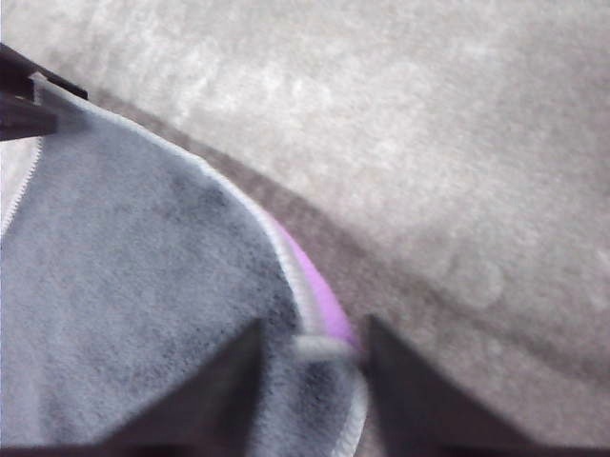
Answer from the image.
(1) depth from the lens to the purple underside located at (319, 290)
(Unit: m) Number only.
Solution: 0.123
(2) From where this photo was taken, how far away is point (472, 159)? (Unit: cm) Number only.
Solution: 14.0
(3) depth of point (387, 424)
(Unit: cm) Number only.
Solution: 9.4
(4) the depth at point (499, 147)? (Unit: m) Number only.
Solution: 0.137
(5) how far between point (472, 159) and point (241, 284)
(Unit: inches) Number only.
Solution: 3.8
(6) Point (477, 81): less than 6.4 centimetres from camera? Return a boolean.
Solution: false
